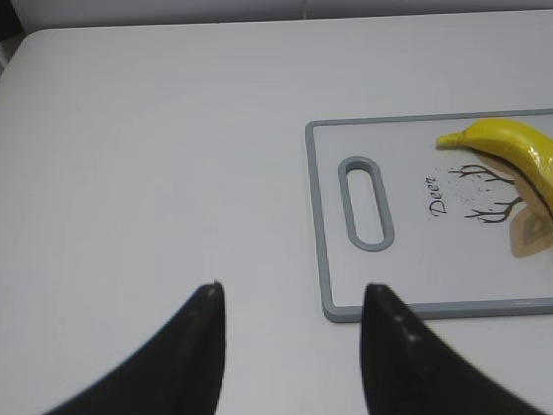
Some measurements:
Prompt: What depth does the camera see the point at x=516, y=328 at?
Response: About 36.3 cm.

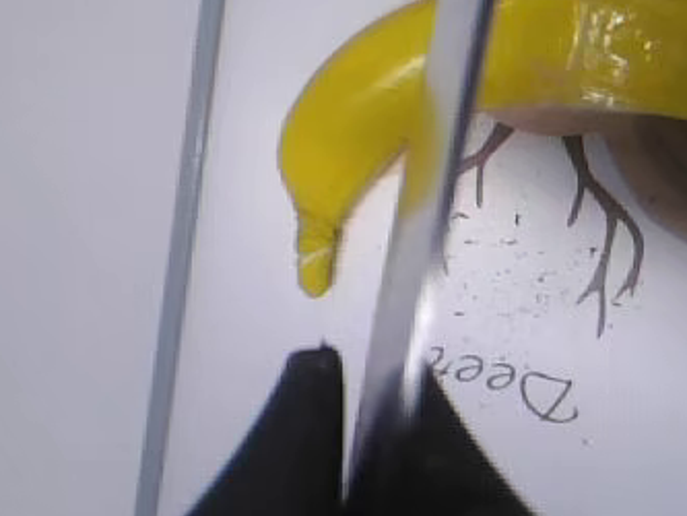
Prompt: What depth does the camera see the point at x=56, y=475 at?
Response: About 36.6 cm.

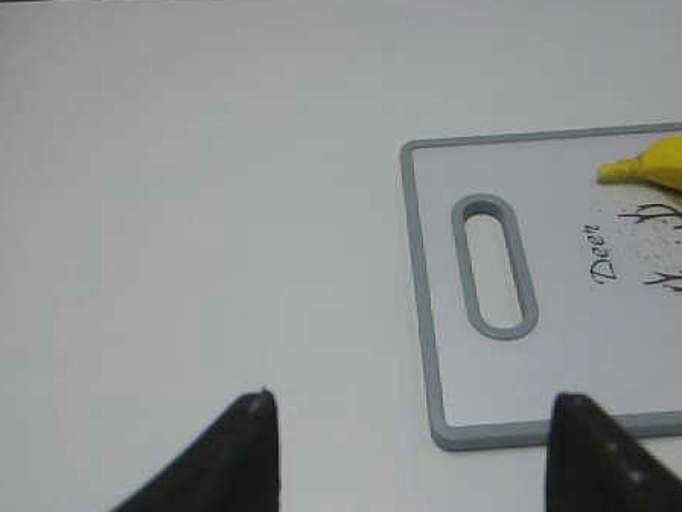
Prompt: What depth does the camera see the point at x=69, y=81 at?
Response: About 59.9 cm.

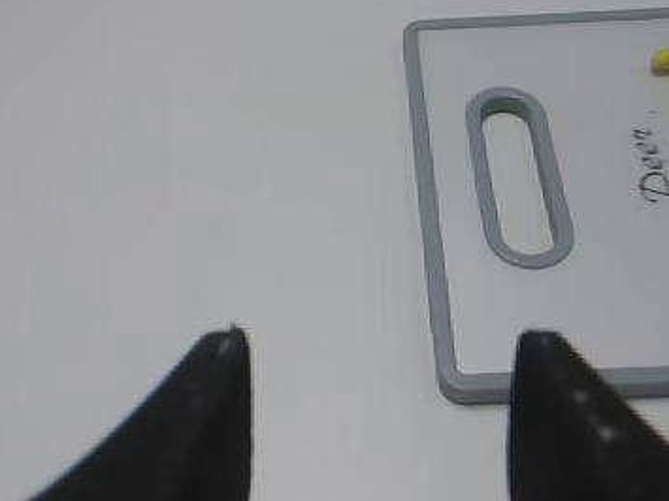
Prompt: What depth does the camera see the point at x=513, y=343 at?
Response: About 38.4 cm.

